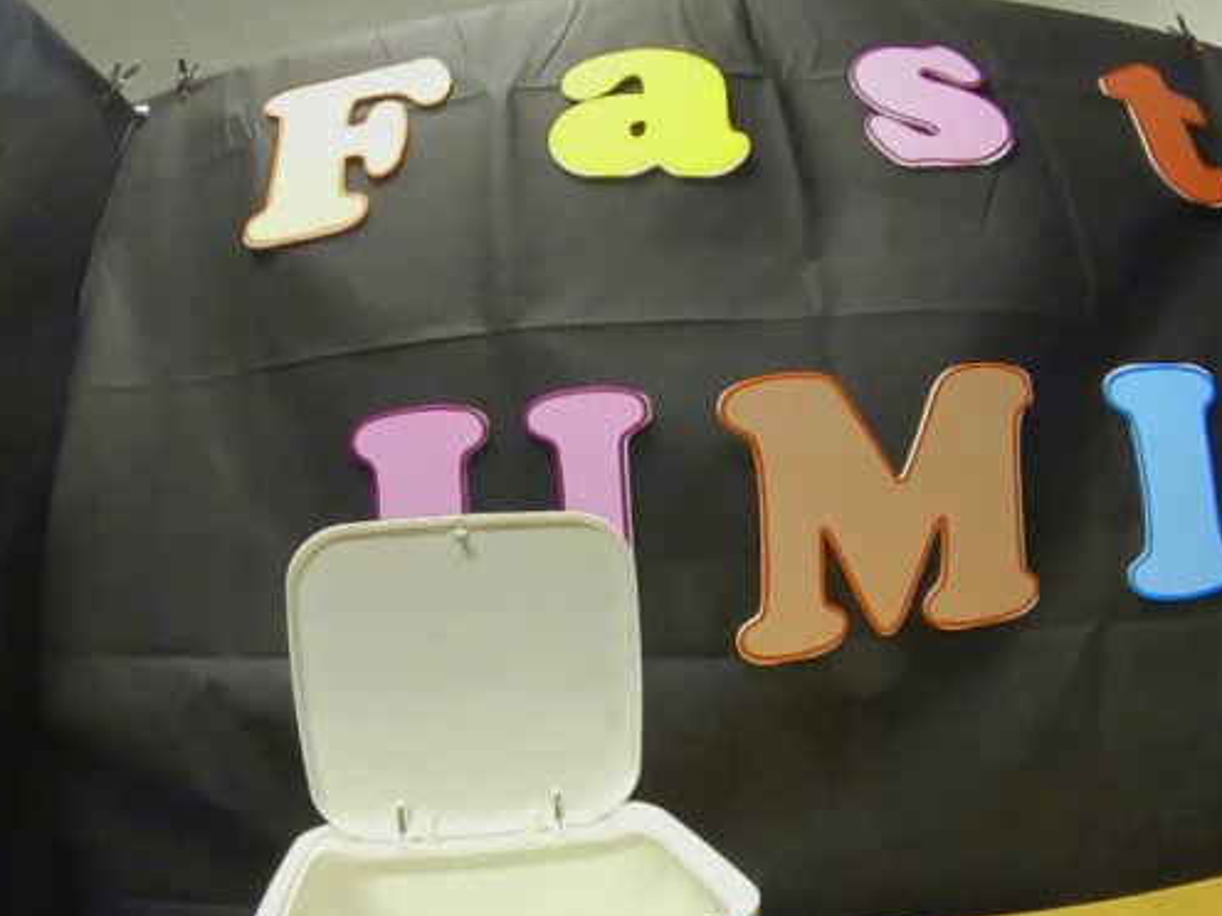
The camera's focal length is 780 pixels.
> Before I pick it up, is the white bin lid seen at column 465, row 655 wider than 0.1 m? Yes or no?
Yes
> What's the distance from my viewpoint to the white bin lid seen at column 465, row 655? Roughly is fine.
~41 cm
